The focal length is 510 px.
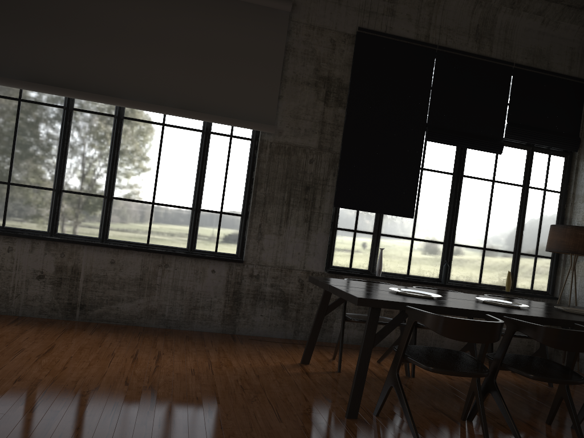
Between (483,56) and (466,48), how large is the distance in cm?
30

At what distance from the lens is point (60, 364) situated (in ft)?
15.0

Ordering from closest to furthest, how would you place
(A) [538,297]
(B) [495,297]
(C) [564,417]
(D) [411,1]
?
(C) [564,417] < (B) [495,297] < (D) [411,1] < (A) [538,297]

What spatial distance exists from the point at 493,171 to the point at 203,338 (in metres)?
4.90

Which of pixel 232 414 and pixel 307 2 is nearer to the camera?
pixel 232 414

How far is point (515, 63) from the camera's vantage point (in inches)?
298

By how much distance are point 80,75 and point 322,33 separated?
319 centimetres

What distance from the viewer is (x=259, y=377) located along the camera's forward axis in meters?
4.96

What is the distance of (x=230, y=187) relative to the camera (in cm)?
681

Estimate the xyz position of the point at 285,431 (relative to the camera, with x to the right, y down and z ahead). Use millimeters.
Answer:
(-48, 1442, 3718)

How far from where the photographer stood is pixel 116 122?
6.43 m

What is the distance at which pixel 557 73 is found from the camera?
304 inches

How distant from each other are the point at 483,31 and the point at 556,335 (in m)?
5.19

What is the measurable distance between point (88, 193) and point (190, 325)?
2.14m

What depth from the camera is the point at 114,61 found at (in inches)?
248

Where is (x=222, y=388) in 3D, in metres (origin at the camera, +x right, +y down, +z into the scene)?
(-0.62, 1.36, 4.50)

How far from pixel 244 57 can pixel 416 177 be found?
115 inches

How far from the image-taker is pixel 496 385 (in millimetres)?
4297

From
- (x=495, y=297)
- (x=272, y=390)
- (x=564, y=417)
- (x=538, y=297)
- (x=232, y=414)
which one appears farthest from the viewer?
(x=538, y=297)

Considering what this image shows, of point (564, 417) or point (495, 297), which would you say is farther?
point (495, 297)

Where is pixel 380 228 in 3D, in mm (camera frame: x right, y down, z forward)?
(1278, -91, 7283)

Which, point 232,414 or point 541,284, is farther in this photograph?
point 541,284

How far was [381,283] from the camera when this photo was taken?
6291mm
